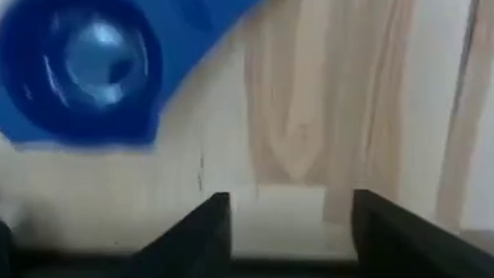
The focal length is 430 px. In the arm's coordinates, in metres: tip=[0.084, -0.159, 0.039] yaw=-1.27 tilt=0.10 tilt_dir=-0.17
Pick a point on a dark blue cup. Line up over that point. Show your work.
Dark blue cup: at (77, 66)
Going straight down, the gripper lands at: (272, 148)
Offset right in the image: about -0.065 m
Offset up in the image: about 0.033 m
Image right, in the arm's axes = (cos(yaw), sin(yaw)) = (cos(-1.27), sin(-1.27)) = (0.296, -0.955)
Image up, in the arm's axes = (-sin(yaw), cos(yaw)) = (0.955, 0.296)
Move = offset right * image right + offset up * image up = -0.065 * (0.296, -0.955) + 0.033 * (0.955, 0.296) = (0.012, 0.072) m
New position = tip + move = (0.084, -0.159) + (0.012, 0.072) = (0.096, -0.087) m
Length of the move = sqrt(0.012^2 + 0.072^2) = 0.073 m
Lined up before moving (within 0.02 m)? 0.073 >= 0.02, so no
